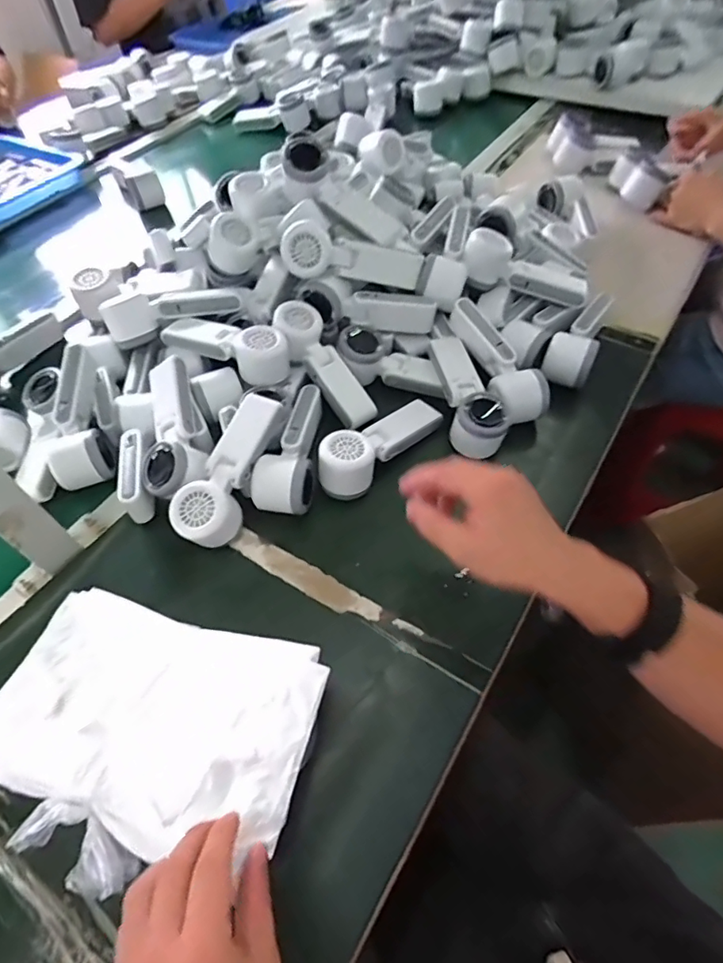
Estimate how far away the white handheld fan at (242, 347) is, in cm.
61.6
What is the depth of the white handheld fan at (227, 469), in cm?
52.6
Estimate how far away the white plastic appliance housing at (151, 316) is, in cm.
63.9
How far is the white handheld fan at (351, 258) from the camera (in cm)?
61.6
